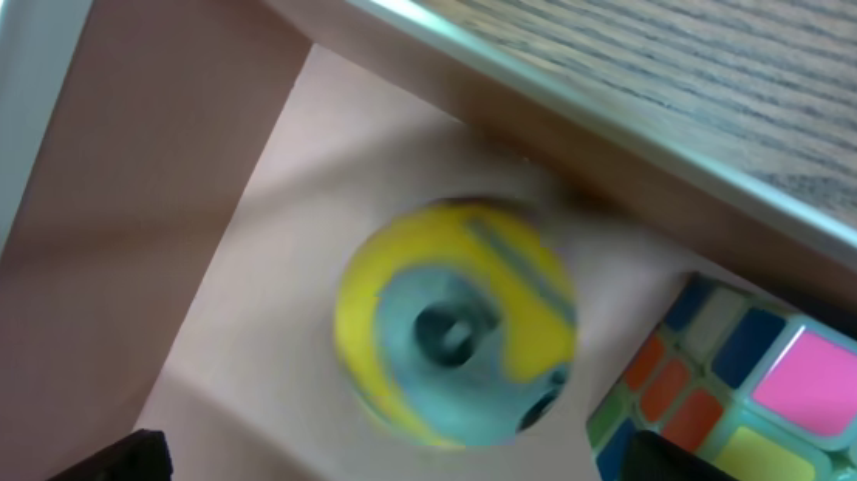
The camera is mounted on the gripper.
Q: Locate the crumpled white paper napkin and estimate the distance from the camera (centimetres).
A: I'd need a view that shows the crumpled white paper napkin, and this one doesn't.
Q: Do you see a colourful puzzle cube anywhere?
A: Yes
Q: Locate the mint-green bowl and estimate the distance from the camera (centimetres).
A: I can't answer that: there isn't a mint-green bowl in the photo.
